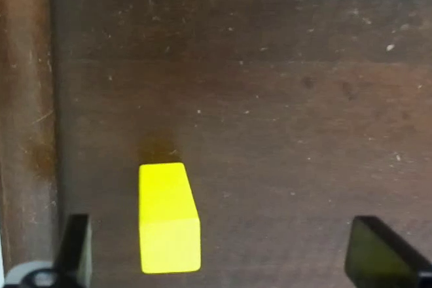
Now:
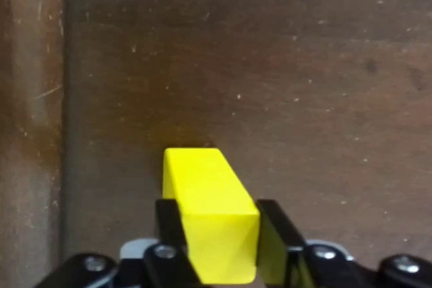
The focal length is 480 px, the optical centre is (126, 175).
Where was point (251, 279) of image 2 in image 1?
[198, 267]
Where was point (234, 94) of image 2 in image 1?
[194, 110]
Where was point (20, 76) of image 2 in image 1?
[19, 108]
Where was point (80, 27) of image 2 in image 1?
[65, 63]
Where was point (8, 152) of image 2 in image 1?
[13, 167]
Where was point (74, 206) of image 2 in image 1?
[70, 204]
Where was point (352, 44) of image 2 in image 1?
[290, 66]
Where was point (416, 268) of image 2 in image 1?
on the gripper
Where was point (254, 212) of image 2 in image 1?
[192, 214]
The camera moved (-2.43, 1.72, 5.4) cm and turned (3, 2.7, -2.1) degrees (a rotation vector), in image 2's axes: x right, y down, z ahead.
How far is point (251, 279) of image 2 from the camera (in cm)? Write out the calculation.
Same point in image 1: (198, 267)
Lens distortion: small
With the camera's turn undone = (198, 267) rotated by (-3, -2.7, 2.1) degrees = (172, 295)
Shift in x = 172 - 251 = -79 px
Pixels from centre = 172 - 126 = 46 px
Depth = (focal length * move right - pixels from centre * move ahead) / shift = (480 * (-2.43) - 46 * 5.4) / (-79) = (-1166.4 - 248.4) / (-79) = -1414.8 / (-79) = 17.9 cm
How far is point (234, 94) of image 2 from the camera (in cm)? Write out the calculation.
Same point in image 1: (194, 110)
Lens distortion: small
With the camera's turn undone = (194, 110) rotated by (-3, -2.7, 2.1) degrees = (173, 138)
Shift in x = 173 - 234 = -61 px
Pixels from centre = 173 - 126 = 47 px
Depth = (focal length * move right - pixels from centre * move ahead) / shift = (480 * (-2.43) - 47 * 5.4) / (-61) = (-1166.4 - 253.8) / (-61) = -1420.2 / (-61) = 23.3 cm
